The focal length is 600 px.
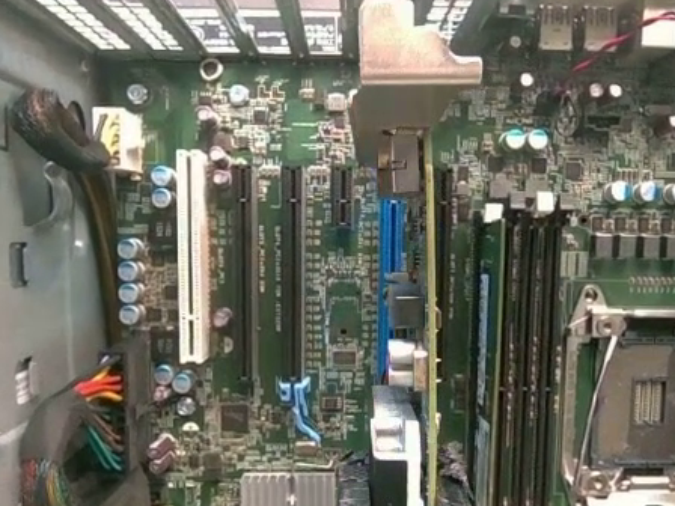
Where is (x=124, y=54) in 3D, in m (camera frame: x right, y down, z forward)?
(-0.085, -0.079, 0.247)

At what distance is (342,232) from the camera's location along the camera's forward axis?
0.834ft

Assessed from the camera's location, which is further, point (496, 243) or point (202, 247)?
point (202, 247)

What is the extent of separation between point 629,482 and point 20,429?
24.2 cm

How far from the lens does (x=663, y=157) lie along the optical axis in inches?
9.84

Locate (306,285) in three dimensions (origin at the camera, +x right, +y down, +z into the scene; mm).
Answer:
(-13, 14, 255)

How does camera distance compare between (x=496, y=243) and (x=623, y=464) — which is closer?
(x=496, y=243)

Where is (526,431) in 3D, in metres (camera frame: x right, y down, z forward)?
(0.083, 0.078, 0.250)

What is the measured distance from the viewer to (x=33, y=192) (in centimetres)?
20.9

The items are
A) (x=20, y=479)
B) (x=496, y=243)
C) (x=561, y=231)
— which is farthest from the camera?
(x=561, y=231)

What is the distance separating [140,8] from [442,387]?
0.18 metres

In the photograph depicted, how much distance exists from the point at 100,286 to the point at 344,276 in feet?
0.34

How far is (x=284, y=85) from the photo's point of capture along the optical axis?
254 mm

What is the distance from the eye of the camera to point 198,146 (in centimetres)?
25.5

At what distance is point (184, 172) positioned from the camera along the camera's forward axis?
0.24 m

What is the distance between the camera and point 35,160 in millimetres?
209

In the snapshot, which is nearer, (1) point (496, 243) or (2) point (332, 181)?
(1) point (496, 243)

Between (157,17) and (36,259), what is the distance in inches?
3.61

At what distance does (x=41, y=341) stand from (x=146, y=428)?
65 millimetres

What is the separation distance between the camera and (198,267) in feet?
0.80

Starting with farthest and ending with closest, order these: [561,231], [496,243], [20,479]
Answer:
[561,231]
[496,243]
[20,479]

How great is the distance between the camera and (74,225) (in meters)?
0.24

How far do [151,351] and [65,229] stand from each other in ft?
0.20
